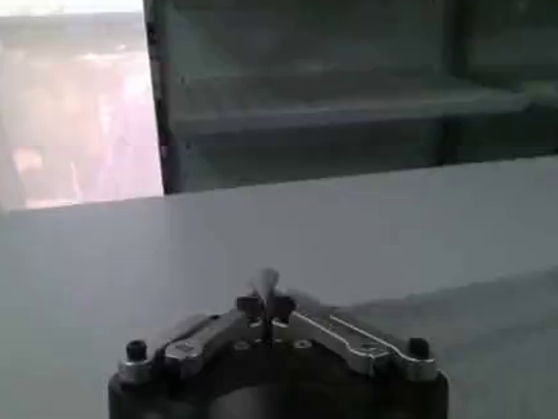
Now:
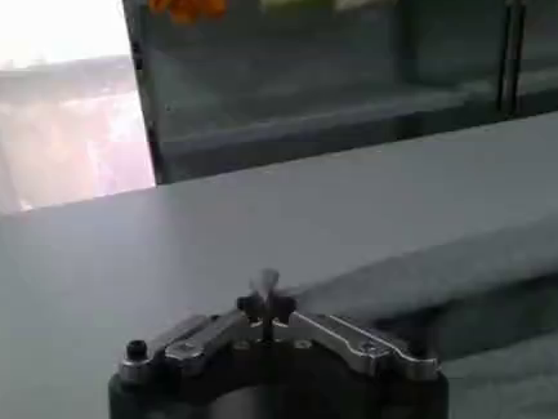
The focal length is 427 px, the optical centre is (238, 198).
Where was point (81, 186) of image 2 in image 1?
[81, 154]
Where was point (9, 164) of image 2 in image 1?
[4, 122]
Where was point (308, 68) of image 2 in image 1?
[345, 48]
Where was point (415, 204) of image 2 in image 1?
[532, 287]
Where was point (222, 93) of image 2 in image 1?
[245, 66]
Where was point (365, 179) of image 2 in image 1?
[443, 225]
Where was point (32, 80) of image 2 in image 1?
[34, 31]
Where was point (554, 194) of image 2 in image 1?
out of view
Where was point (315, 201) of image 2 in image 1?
[373, 257]
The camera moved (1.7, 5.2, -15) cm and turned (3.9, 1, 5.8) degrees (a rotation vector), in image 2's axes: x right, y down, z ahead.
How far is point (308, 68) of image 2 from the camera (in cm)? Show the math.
In image 1: (345, 48)
Lens distortion: small
Without the rotation = (345, 48) rotated by (-3.9, -1, -5.8) degrees = (321, 71)
Shift in x = 321 - 308 = 13 px
Pixels from centre = 321 - 238 = 83 px
Depth = (focal length × move right - pixels from centre × move ahead) / shift = (427 × 1.7 - 83 × (-15)) / 13 = (725.9 - (-1245)) / 13 = 1970.9 / 13 = 151.6 cm
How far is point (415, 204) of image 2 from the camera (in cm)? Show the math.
In image 1: (532, 287)
Lens distortion: small
Without the rotation = (532, 287) rotated by (-3.9, -1, -5.8) degrees = (534, 286)
Shift in x = 534 - 415 = 119 px
Pixels from centre = 534 - 238 = 296 px
Depth = (focal length × move right - pixels from centre × move ahead) / shift = (427 × 1.7 - 296 × (-15)) / 119 = (725.9 - (-4440)) / 119 = 5165.9 / 119 = 43.4 cm
